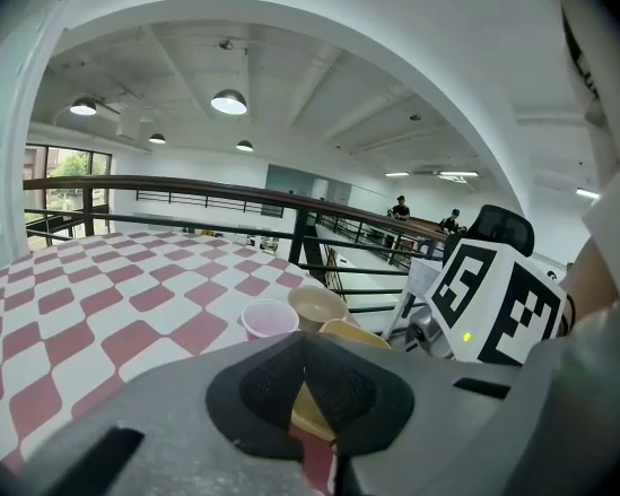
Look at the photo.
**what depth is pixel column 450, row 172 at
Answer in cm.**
Approx. 413.0 cm.

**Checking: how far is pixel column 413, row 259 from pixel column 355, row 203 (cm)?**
Approx. 675.5 cm.

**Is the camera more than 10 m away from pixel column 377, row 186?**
No.

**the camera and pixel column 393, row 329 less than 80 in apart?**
Yes.

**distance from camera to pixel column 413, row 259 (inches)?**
Approx. 46.6 in.

